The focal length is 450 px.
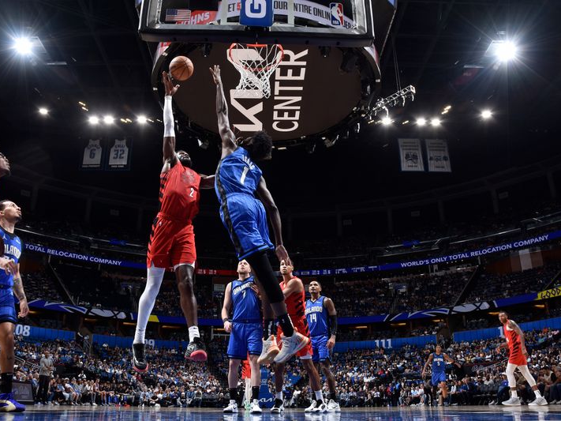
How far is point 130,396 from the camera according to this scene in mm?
18996

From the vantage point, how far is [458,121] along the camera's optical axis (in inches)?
1012

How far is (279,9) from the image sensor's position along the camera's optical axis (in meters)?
6.72

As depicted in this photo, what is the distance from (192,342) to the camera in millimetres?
4469

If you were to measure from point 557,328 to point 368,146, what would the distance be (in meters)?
14.7

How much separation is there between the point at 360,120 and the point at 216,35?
9.82 meters

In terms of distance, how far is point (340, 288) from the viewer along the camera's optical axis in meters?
37.9

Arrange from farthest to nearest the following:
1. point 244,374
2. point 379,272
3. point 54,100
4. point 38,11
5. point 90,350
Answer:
1. point 379,272
2. point 90,350
3. point 54,100
4. point 38,11
5. point 244,374

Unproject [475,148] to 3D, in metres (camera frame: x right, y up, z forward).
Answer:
(12.68, 4.01, 29.85)

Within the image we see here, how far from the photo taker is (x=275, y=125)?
14.4 m

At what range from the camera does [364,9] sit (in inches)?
242

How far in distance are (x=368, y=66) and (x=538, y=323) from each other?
71.2ft

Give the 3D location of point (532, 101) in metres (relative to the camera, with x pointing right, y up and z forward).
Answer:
(13.38, 5.78, 24.38)

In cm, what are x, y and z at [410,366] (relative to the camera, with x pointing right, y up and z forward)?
(717, -857, 2522)

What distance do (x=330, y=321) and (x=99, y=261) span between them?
2758cm

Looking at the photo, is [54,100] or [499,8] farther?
[54,100]

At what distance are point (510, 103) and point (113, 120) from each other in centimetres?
2114

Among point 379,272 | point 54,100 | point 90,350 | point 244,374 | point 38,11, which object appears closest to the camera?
point 244,374

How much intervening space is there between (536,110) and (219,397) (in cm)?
2239

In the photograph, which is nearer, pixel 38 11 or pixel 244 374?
pixel 244 374

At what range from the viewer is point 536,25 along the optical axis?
18444 mm

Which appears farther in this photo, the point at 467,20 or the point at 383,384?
the point at 383,384

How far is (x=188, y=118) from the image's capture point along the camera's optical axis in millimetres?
14339
